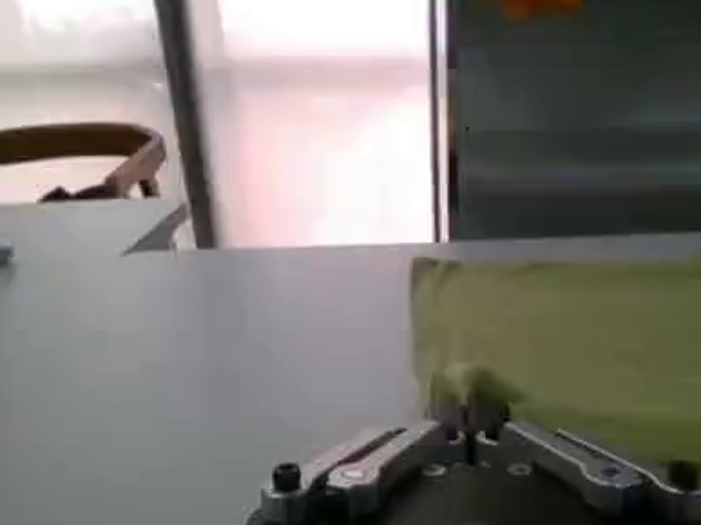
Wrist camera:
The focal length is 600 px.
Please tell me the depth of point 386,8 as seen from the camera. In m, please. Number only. 1.55
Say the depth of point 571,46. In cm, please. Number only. 134
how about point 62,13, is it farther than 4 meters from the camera no
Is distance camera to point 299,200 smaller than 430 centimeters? yes
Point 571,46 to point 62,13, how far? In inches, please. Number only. 53
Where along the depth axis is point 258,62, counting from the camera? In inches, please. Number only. 65
